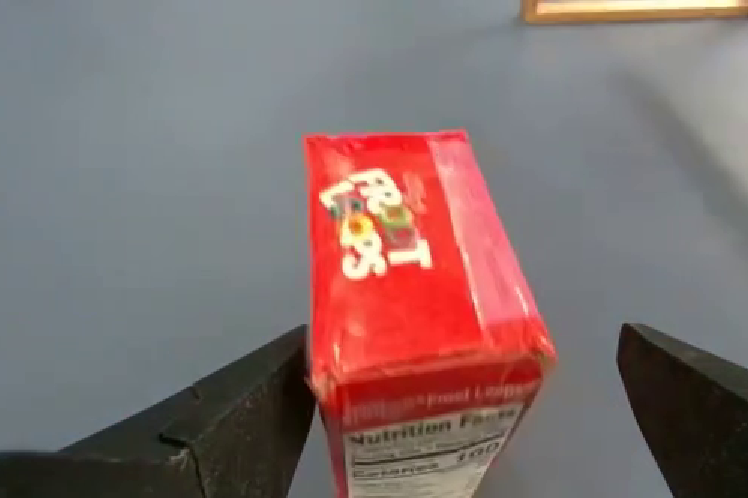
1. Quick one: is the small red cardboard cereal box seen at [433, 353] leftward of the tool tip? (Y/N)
Y
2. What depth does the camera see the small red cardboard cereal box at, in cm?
~8.2 centimetres
